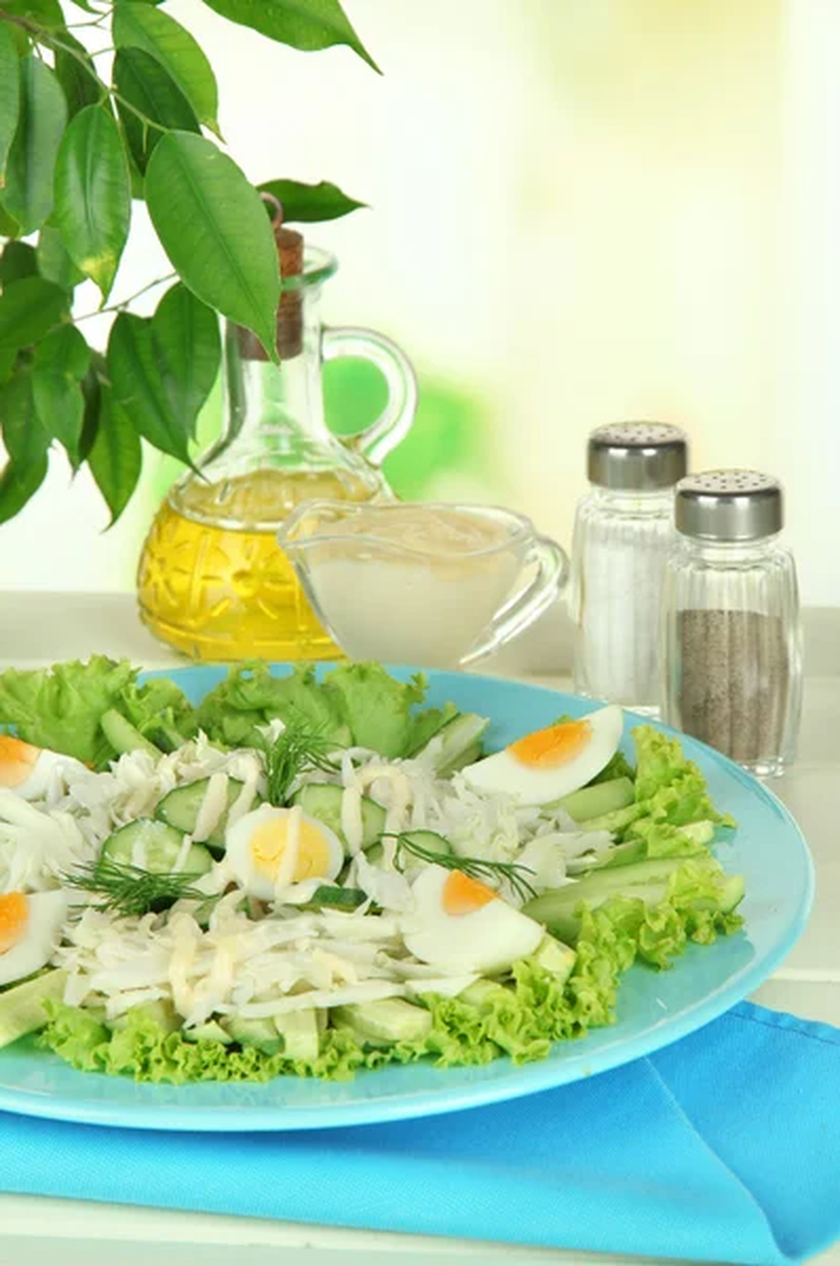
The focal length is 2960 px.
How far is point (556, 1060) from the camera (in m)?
0.724
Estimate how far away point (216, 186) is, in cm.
82.7
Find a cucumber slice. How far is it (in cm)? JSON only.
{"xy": [619, 885], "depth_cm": 80.2}
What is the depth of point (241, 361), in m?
1.052
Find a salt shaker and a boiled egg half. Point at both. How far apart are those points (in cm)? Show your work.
Salt shaker: at (733, 621), depth ≈ 96.3 cm
Boiled egg half: at (551, 758), depth ≈ 88.7 cm
Offset in the image plane ≈ 7.5 cm
Depth offset = 96.3 − 88.7 = 7.6 cm
Distance = √(offset in the image plane² + depth offset²) = √(7.5² + 7.6²) = 10.7 cm
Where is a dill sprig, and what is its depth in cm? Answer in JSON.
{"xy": [134, 887], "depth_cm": 78.4}
